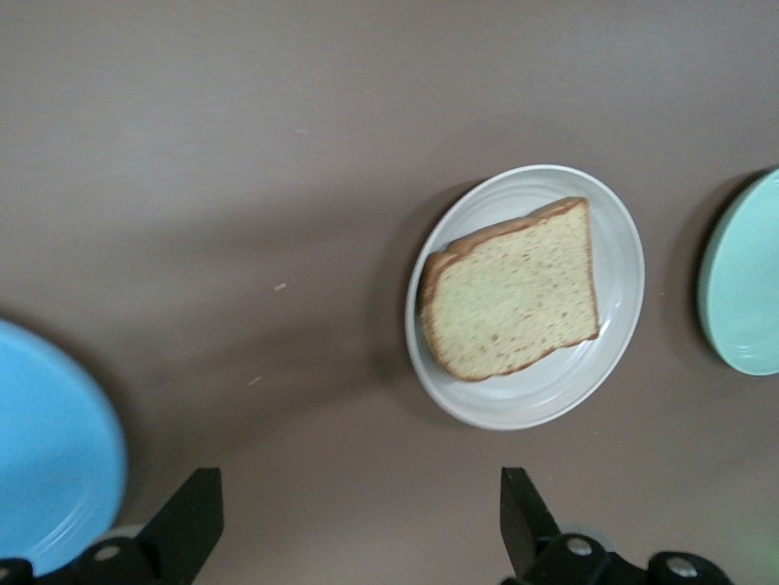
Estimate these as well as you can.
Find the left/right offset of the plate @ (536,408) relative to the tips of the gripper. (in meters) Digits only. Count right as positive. 0.126
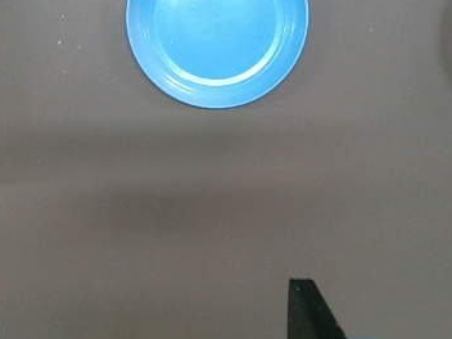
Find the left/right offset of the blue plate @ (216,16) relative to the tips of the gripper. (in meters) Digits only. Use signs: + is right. 0.056
